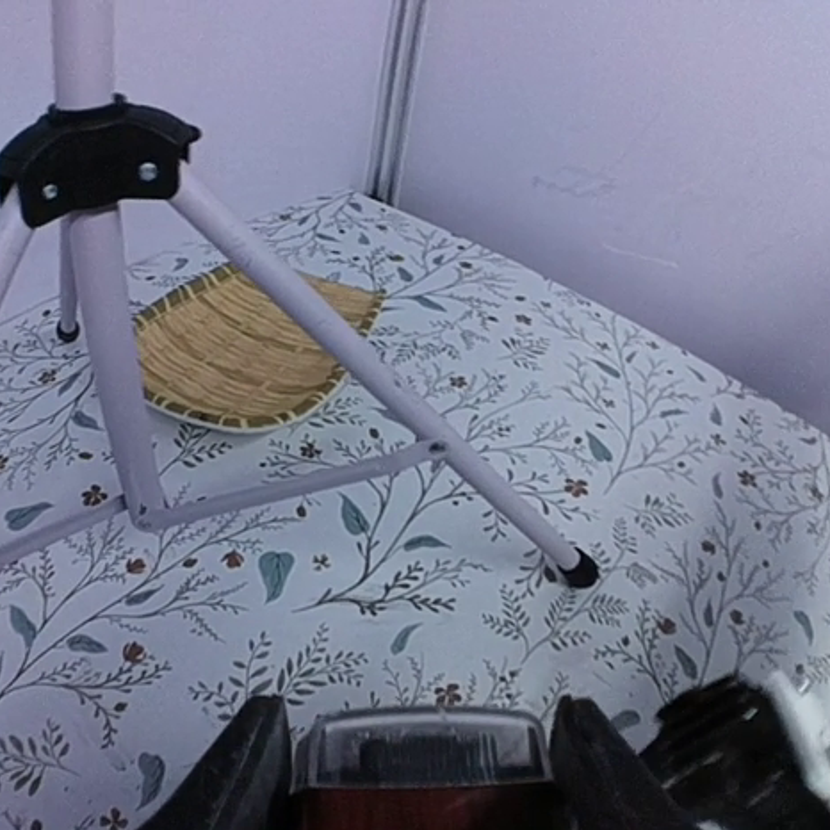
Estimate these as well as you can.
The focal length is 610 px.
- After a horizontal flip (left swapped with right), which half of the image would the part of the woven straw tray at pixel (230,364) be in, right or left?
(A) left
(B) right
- B
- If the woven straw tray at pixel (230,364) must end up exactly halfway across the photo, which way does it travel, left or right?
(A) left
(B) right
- B
